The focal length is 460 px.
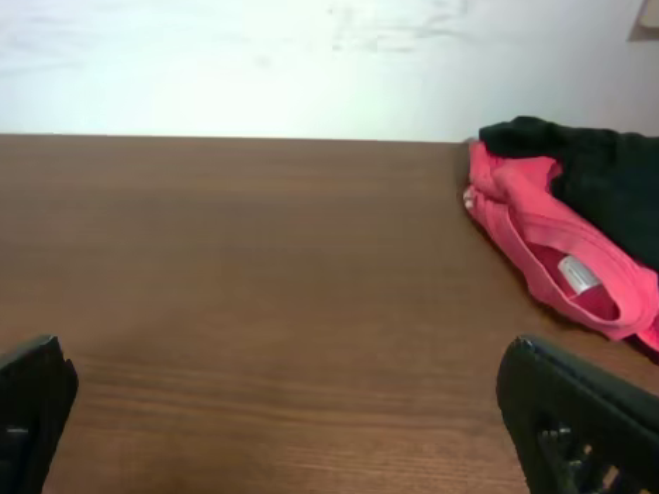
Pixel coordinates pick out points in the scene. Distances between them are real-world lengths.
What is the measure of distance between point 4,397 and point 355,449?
0.224 metres

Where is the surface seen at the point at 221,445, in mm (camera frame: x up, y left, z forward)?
(-113, 62, 256)

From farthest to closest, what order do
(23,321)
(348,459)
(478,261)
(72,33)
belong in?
(72,33), (478,261), (23,321), (348,459)

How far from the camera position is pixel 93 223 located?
0.430 meters

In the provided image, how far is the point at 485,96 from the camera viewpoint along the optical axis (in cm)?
58.6

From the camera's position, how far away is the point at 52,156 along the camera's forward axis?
545mm

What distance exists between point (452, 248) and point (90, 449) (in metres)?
0.324

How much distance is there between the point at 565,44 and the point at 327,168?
1.011 ft

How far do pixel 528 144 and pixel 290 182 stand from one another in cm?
25.2

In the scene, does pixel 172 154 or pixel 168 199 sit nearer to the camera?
pixel 168 199

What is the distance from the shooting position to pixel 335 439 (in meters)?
0.265

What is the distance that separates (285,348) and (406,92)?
1.290 ft

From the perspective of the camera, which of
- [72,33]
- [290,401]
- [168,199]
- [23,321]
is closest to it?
[290,401]

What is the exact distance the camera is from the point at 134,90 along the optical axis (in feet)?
1.865

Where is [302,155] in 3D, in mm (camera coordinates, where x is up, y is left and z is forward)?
(114, 36, 571)

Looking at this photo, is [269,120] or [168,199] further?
[269,120]

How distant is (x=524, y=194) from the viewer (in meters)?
0.415

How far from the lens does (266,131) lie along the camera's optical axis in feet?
1.988

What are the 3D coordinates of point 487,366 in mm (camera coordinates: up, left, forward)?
(-80, -105, 317)

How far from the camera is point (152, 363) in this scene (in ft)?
0.980

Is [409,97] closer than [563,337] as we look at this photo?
No

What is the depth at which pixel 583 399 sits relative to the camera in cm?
8.1

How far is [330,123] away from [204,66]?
0.174 metres
